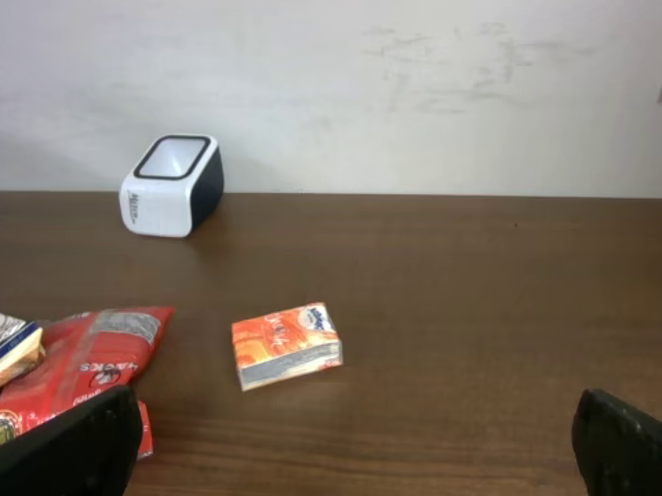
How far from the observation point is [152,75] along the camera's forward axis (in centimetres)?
58.1

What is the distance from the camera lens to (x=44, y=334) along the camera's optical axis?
1.109 ft

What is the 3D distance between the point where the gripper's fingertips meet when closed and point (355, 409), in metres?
0.220

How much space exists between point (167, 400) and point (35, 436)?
0.267 m

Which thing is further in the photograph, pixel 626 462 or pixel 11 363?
pixel 11 363

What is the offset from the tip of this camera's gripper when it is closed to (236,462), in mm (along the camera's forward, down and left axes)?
(177, 95, 61)

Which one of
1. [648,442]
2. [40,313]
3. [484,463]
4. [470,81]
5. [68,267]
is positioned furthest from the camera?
[470,81]

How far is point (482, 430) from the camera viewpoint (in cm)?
28.1

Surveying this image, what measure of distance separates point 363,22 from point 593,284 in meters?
0.381

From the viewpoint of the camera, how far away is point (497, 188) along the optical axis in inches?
23.54

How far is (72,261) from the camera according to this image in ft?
1.629

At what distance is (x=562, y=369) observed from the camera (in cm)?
32.2

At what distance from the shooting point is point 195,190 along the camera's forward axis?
1.693 feet

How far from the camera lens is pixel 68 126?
630 millimetres

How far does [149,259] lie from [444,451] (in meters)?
0.363

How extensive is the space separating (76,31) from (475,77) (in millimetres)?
494

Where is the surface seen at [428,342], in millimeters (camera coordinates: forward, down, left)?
(355, 76, -78)

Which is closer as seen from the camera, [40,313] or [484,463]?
[484,463]

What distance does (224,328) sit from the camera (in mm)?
384

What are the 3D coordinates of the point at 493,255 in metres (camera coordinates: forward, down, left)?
(0.469, 0.008, -0.173)

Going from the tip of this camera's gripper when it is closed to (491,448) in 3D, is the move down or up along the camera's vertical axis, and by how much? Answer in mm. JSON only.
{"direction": "down", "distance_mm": 89}

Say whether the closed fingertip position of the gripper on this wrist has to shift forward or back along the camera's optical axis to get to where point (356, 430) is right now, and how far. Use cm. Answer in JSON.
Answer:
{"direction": "forward", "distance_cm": 19.2}

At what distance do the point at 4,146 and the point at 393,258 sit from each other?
0.584 meters

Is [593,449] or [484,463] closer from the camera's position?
[593,449]

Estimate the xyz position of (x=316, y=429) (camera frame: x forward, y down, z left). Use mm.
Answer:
(290, 117, 9)

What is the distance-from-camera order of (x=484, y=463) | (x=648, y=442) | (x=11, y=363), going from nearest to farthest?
(x=648, y=442), (x=484, y=463), (x=11, y=363)
